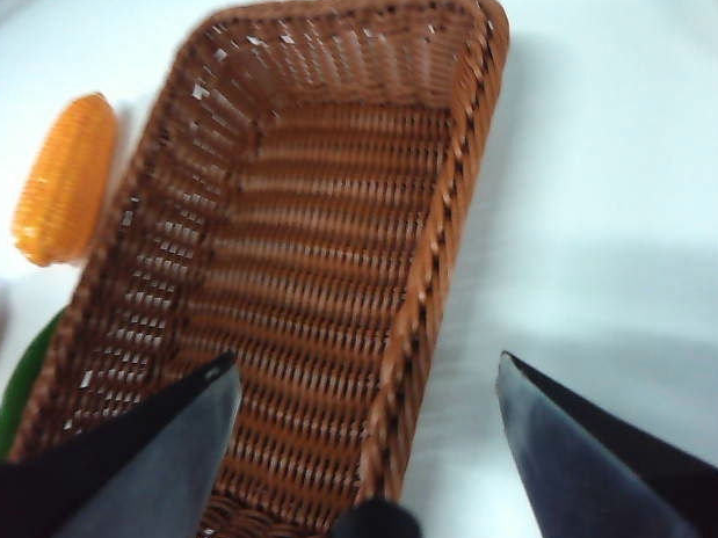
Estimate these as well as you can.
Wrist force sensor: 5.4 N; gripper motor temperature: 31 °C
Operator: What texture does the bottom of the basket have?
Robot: It has a woven texture with ridged rows running across it.
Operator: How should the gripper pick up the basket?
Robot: Close the fingers on either side of one rim wall and lift slowly, keeping the basket from tipping.
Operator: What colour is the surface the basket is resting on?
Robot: The surface is white.
Operator: Could you estimate how far the reddish-brown wicker basket @ (326, 268) is from the camera? Tell me briefly.
Robot: The depth is 0.283 m.
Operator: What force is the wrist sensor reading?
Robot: 5.4 N
